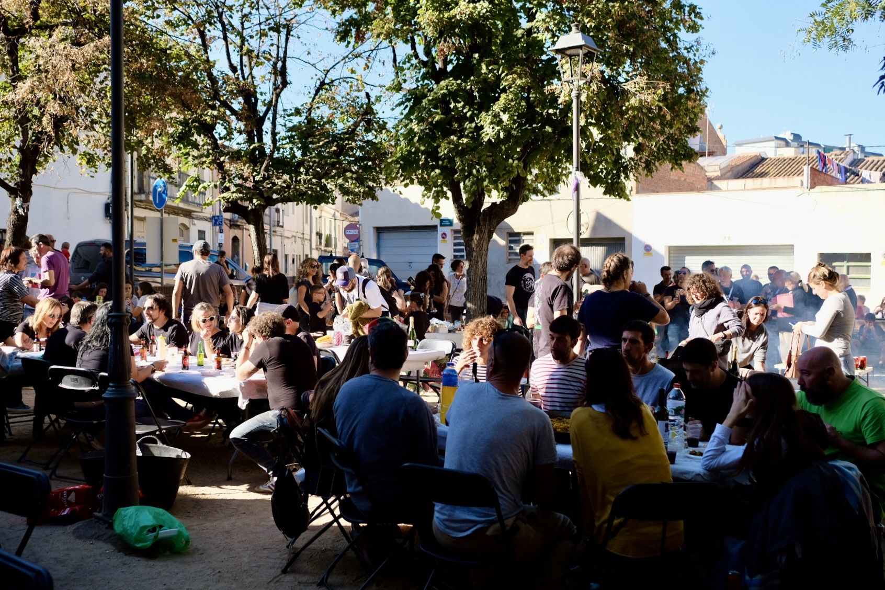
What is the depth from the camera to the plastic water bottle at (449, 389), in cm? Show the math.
Edge pixels: (449, 362), (444, 423)
Actual span across the line of sight: about 39.8 cm
Apparent span = sqrt((449 - 444)^2 + (423 - 362)^2) = 61 px
Focal length: about 820 px
Distance = focal length * actual span / apparent span = 820 * 39.8 / 61 = 535.0 cm
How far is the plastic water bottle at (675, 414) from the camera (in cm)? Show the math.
Edge pixels: (676, 383), (675, 453)
Actual span across the line of sight: about 40.9 cm
Apparent span = sqrt((676 - 675)^2 + (453 - 383)^2) = 70 px
Distance = focal length * actual span / apparent span = 820 * 40.9 / 70 = 479.1 cm
